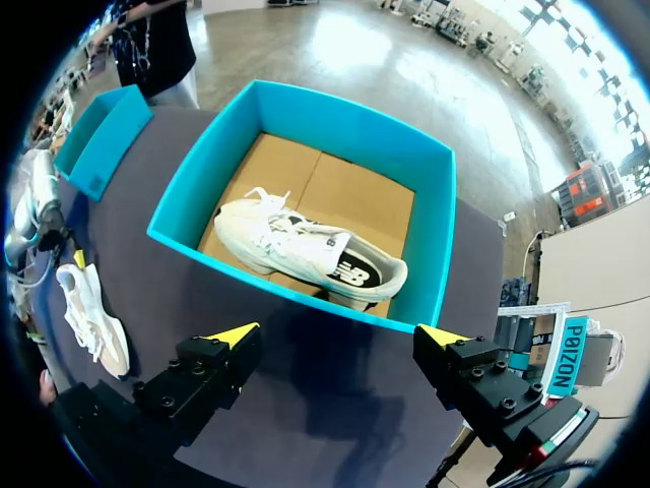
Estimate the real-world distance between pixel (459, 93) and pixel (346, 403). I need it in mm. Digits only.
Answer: 3429
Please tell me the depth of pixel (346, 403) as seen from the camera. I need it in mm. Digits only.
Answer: 310
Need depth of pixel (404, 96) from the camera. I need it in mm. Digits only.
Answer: 1692
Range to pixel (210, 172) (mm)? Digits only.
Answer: 278
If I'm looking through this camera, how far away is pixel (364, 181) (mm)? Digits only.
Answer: 404
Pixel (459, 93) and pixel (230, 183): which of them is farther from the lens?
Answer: pixel (459, 93)
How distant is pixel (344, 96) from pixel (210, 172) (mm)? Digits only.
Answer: 1756
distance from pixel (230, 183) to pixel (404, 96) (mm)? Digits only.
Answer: 2152
